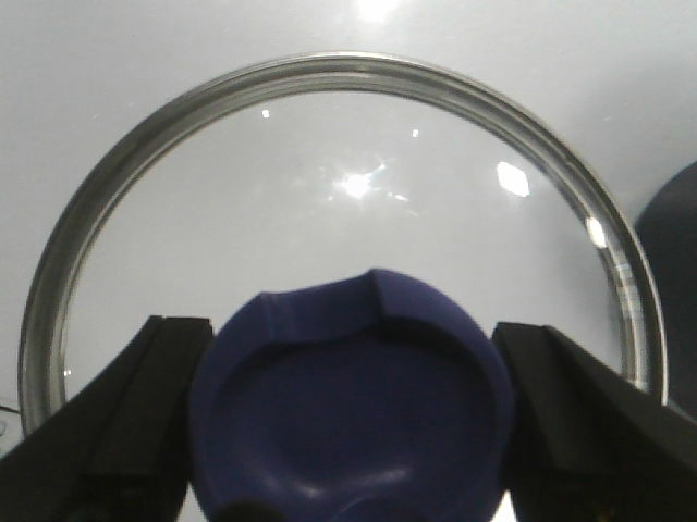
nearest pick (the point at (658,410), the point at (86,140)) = point at (658,410)
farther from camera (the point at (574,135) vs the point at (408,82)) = point at (574,135)
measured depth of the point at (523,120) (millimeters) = 159
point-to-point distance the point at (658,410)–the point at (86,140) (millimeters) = 301
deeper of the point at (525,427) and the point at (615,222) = point at (615,222)
